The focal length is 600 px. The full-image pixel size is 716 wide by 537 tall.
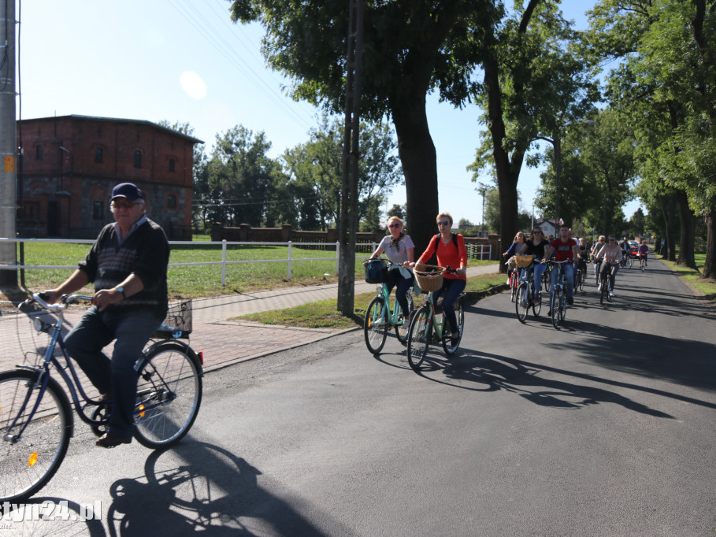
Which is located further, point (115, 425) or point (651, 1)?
point (651, 1)

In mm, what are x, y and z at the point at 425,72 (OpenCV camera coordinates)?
(1628, -4723, 14330)

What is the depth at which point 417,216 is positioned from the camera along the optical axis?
14.7 meters

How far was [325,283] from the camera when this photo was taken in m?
18.7

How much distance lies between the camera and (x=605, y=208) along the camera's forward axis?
60056mm

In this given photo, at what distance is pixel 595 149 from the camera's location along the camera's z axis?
58.2 metres

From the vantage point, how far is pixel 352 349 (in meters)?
8.74

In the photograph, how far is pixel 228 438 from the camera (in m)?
4.76

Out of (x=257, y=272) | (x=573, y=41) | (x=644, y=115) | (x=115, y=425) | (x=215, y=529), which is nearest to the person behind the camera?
(x=215, y=529)

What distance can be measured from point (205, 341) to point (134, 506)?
17.1 feet

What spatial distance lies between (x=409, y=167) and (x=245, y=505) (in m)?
11.9

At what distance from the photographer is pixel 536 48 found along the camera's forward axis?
22118 millimetres

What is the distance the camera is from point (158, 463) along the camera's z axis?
13.9 feet

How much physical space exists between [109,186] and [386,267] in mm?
49522

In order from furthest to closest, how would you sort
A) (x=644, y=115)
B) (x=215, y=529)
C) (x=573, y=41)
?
1. (x=644, y=115)
2. (x=573, y=41)
3. (x=215, y=529)

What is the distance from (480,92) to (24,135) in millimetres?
47670

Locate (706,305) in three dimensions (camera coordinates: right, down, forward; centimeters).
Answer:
(1030, 108, 1769)

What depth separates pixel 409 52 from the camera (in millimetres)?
14281

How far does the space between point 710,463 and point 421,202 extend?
10616 millimetres

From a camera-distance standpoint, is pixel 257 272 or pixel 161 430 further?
pixel 257 272

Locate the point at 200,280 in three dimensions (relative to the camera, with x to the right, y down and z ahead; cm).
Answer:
(-457, 35, 1727)

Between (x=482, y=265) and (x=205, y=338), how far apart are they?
92.2 ft

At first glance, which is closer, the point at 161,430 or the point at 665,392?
the point at 161,430
